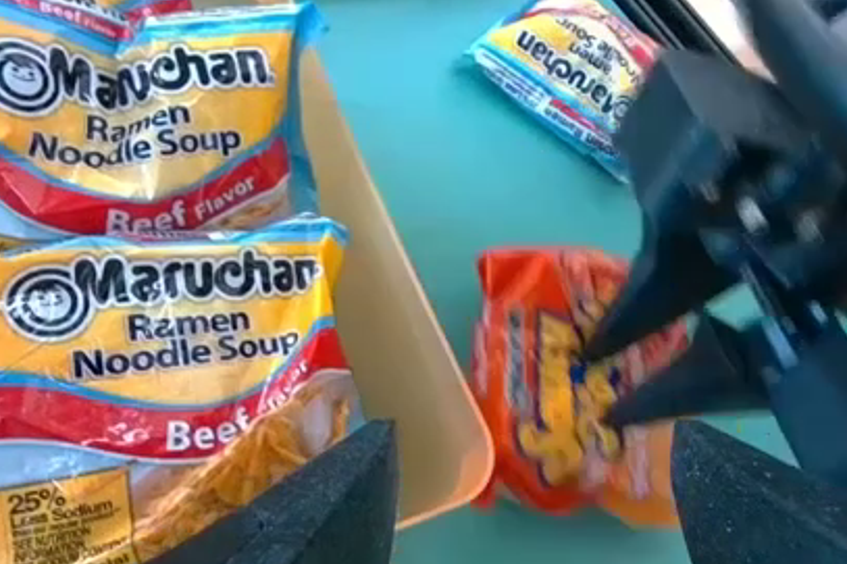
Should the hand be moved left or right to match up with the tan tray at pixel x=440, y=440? left
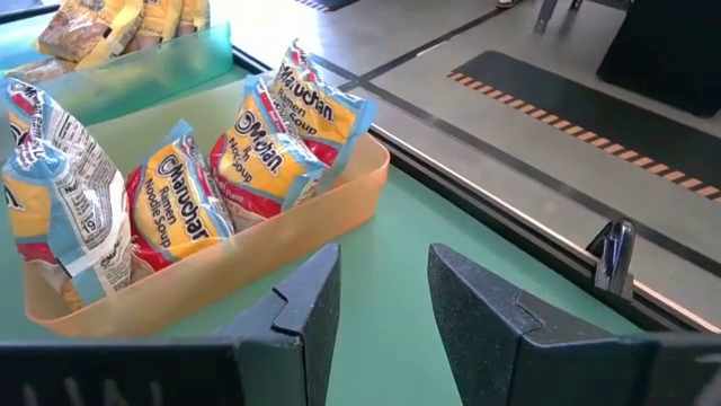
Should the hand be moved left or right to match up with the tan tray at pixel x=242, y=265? left
